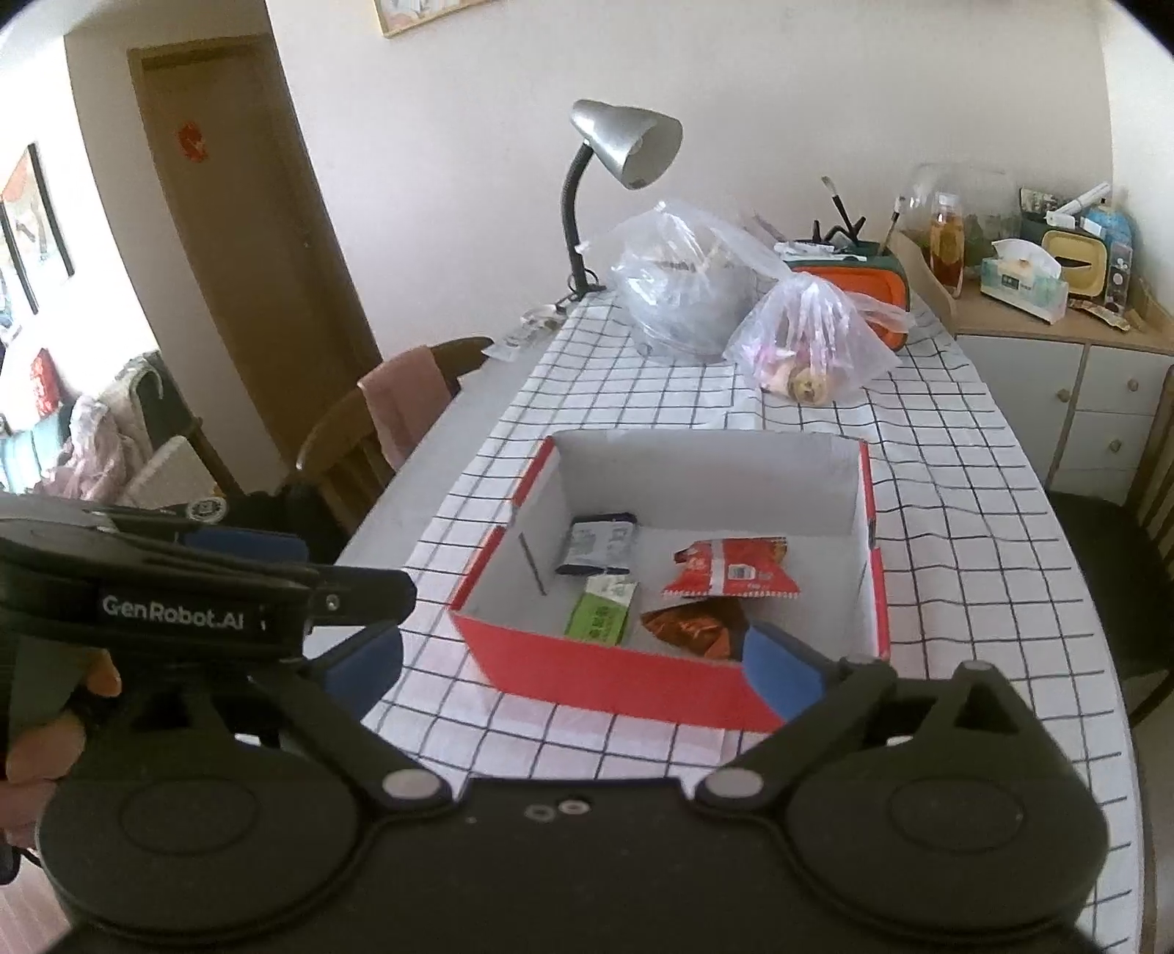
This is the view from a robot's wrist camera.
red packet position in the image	(734,569)
